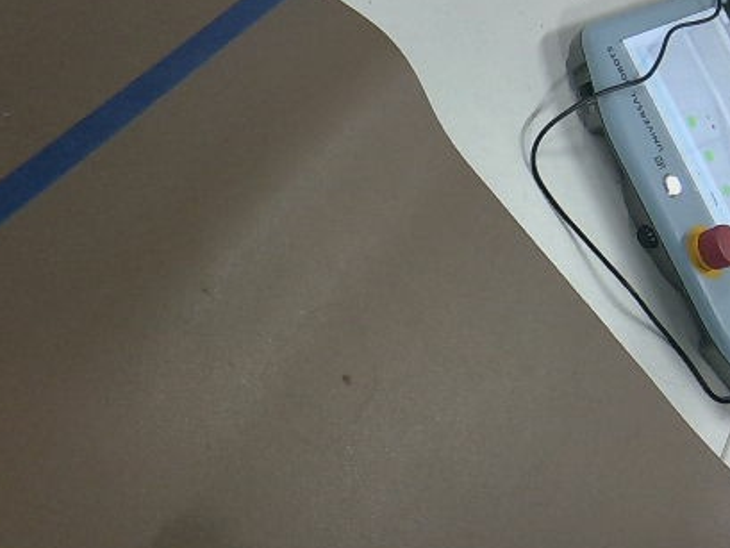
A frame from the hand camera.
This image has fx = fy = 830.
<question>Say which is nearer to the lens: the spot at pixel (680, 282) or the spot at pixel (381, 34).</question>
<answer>the spot at pixel (381, 34)</answer>
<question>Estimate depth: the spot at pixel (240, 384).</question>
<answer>about 10.7 inches</answer>
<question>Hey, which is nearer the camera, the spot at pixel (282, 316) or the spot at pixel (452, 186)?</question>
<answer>the spot at pixel (282, 316)</answer>
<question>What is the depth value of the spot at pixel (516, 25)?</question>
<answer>about 22.5 inches</answer>
